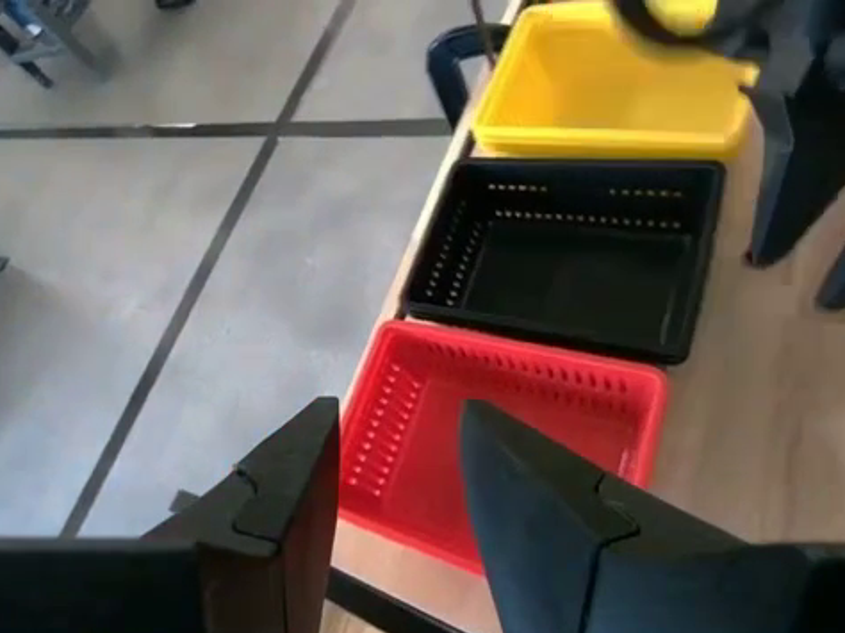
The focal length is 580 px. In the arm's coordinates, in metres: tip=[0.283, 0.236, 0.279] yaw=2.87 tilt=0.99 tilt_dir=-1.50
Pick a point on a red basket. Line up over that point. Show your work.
Red basket: pixel (589, 398)
Where the gripper would land: (612, 600)
Offset right in the picture ≈ 0.017 m (measured in the arm's xy plane; from this camera angle, the point appears left of the landing spot)
Offset up in the picture ≈ 0.096 m
Picture right, in the arm's axes = (cos(yaw), sin(yaw)) = (cos(2.87), sin(2.87)) = (-0.963, 0.268)
Picture up, in the arm's axes = (-sin(yaw), cos(yaw)) = (-0.268, -0.963)
Move = offset right × picture right + offset up × picture up = 0.017 × (-0.963, 0.268) + 0.096 × (-0.268, -0.963) = (-0.042, -0.088) m
New position = tip + move = (0.283, 0.236) + (-0.042, -0.088) = (0.241, 0.148) m
Distance to move = √((-0.042)² + (-0.088)²) = 0.098 m
Already lined up (within 0.02 m)? 0.098 ≥ 0.02, so no
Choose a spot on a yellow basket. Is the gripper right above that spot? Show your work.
Yellow basket: pixel (592, 97)
Where the gripper would land: (612, 600)
Offset right in the picture ≈ 0.068 m (measured in the arm's xy plane; from this camera angle, the point appears left of the landing spot)
Offset up in the picture ≈ 0.336 m
Picture right, in the arm's axes = (cos(yaw), sin(yaw)) = (cos(2.87), sin(2.87)) = (-0.963, 0.268)
Picture up, in the arm's axes = (-sin(yaw), cos(yaw)) = (-0.268, -0.963)
Move = offset right × picture right + offset up × picture up = 0.068 × (-0.963, 0.268) + 0.336 × (-0.268, -0.963) = (-0.156, -0.305) m
New position = tip + move = (0.283, 0.236) + (-0.156, -0.305) = (0.127, -0.069) m
Distance to move = √((-0.156)² + (-0.305)²) = 0.343 m
Lined up (within 0.02 m)? 0.343 ≥ 0.02, so no
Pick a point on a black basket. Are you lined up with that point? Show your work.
Black basket: pixel (569, 248)
Where the gripper would land: (612, 600)
Offset right in the picture ≈ 0.024 m (measured in the arm's xy plane; from this camera angle, the point appears left of the landing spot)
Offset up in the picture ≈ 0.231 m
Picture right, in the arm's axes = (cos(yaw), sin(yaw)) = (cos(2.87), sin(2.87)) = (-0.963, 0.268)
Picture up, in the arm's axes = (-sin(yaw), cos(yaw)) = (-0.268, -0.963)
Move = offset right × picture right + offset up × picture up = 0.024 × (-0.963, 0.268) + 0.231 × (-0.268, -0.963) = (-0.085, -0.216) m
New position = tip + move = (0.283, 0.236) + (-0.085, -0.216) = (0.198, 0.020) m
Distance to move = √((-0.085)² + (-0.216)²) = 0.232 m
Lined up (within 0.02 m)? 0.232 ≥ 0.02, so no
